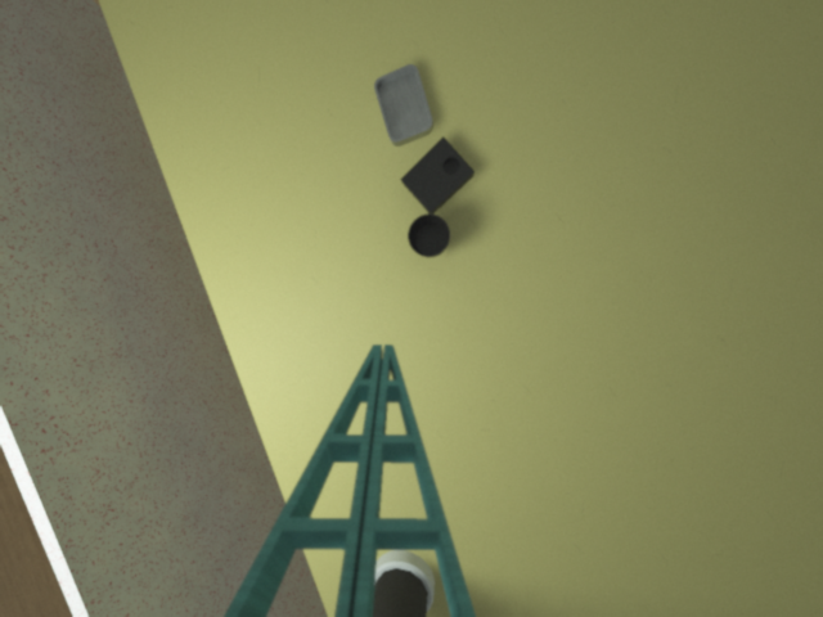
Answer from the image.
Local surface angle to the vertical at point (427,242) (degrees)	90°
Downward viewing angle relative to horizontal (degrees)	80°
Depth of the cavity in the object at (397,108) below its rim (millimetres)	9mm
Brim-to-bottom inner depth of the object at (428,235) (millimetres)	40mm
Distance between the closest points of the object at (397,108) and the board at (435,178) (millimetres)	20mm
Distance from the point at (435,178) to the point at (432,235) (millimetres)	67mm
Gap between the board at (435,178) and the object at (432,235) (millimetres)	7mm
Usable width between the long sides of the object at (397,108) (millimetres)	49mm
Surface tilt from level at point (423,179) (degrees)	0°
